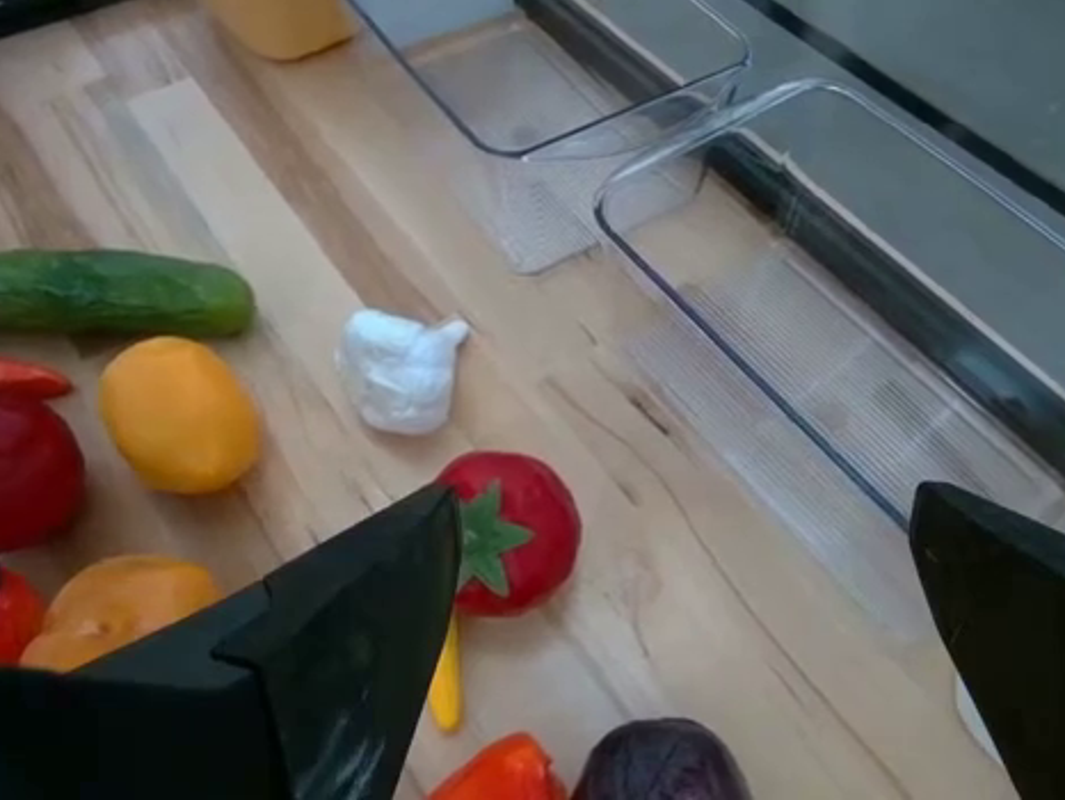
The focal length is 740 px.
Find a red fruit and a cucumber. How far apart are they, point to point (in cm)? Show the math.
Red fruit: pixel (522, 517), depth: about 27.8 cm
Cucumber: pixel (74, 293), depth: about 35.5 cm
Offset across the image: about 24.6 cm
Depth offset = 35.5 - 27.8 = 7.7 cm
Total distance = sqrt(offset across the image^2 + depth offset^2) = sqrt(24.6^2 + 7.7^2) = 25.8 cm
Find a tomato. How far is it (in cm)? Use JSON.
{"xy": [12, 453], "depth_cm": 29.1}
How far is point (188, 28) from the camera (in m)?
0.517
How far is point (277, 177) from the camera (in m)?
0.448
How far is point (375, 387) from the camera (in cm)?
33.2
